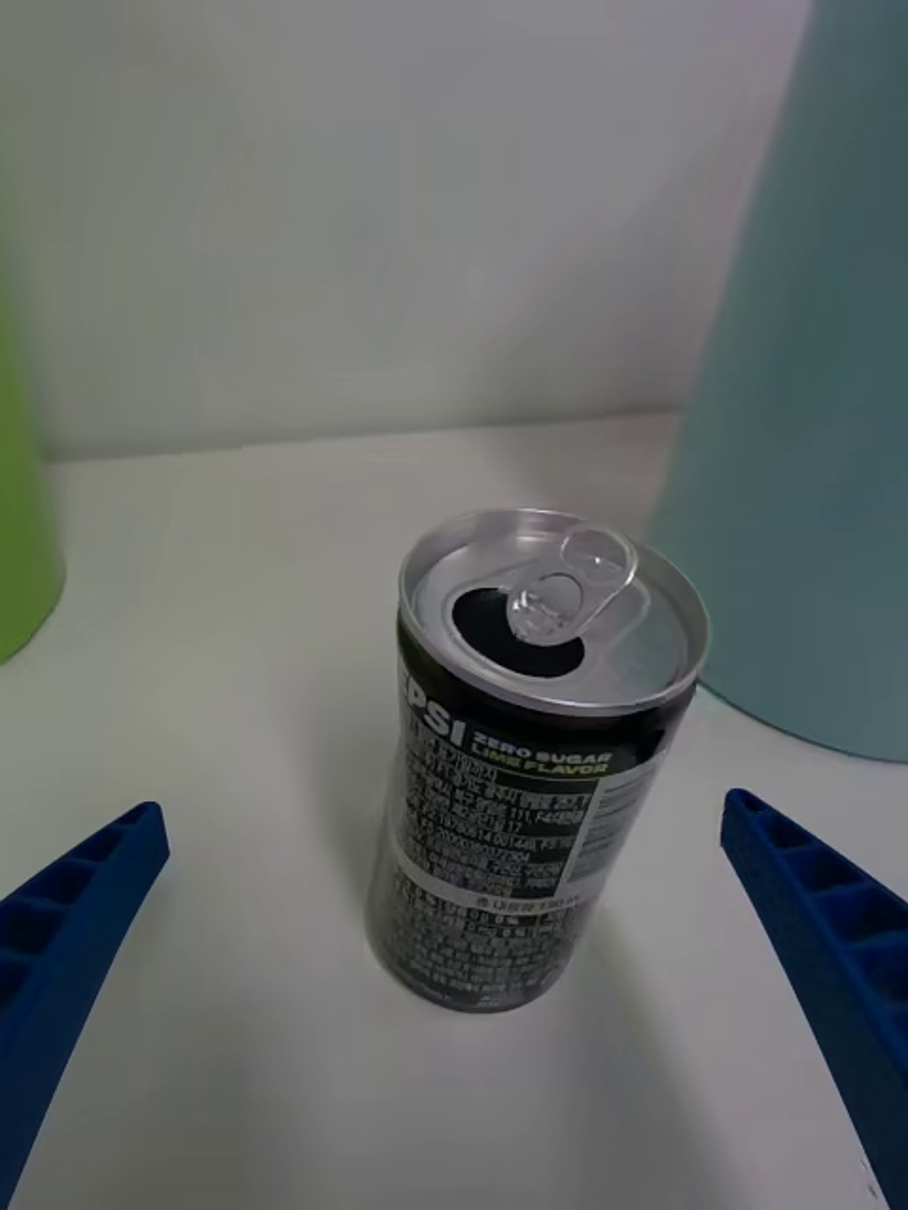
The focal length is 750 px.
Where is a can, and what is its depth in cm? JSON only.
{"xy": [540, 757], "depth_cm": 11.1}
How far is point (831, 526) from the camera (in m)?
0.214
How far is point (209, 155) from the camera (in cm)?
28.6
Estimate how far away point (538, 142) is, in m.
0.332
